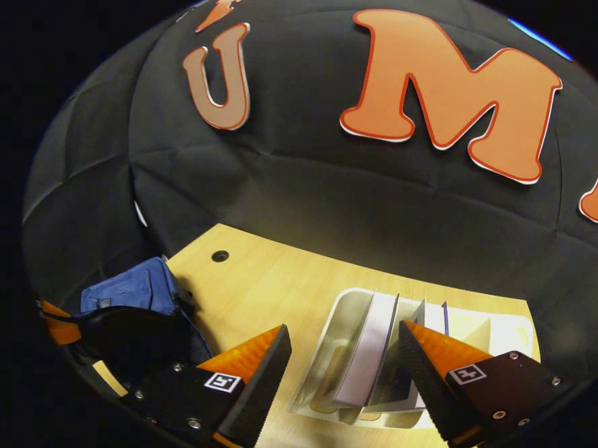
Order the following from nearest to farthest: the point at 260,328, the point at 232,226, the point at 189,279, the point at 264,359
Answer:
1. the point at 264,359
2. the point at 260,328
3. the point at 189,279
4. the point at 232,226

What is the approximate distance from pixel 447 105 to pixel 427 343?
34.7 centimetres

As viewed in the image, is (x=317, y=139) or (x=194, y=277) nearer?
(x=317, y=139)

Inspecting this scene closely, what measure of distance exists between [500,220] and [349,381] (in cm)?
41.5

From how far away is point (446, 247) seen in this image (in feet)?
1.31

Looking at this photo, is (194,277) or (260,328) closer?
(260,328)

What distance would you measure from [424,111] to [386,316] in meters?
0.33

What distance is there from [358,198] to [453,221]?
20.6 centimetres

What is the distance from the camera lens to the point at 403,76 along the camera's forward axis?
8.90 inches

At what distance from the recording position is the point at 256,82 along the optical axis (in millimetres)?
338

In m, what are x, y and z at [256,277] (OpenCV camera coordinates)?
(-0.115, 0.155, 0.539)

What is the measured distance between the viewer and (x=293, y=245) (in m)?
0.65

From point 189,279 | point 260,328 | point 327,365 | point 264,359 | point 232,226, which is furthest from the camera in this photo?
point 232,226

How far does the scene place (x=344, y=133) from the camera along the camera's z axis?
344 mm

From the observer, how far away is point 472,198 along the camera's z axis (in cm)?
29.5

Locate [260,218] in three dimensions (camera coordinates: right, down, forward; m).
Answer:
(-0.115, -0.019, 0.625)

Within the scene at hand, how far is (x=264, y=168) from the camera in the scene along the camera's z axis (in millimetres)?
482

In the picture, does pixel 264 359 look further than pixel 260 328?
No

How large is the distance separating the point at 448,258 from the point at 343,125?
41.1 centimetres

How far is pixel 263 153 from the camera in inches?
17.78

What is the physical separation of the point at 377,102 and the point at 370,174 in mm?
154

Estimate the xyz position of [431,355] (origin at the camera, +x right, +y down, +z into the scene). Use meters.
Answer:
(0.067, 0.079, 0.077)

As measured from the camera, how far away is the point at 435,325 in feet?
0.56
